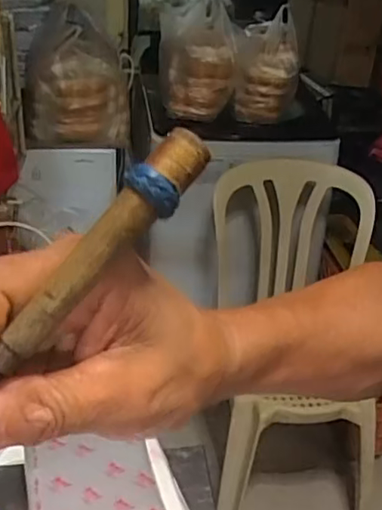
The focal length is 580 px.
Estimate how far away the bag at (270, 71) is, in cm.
155.2
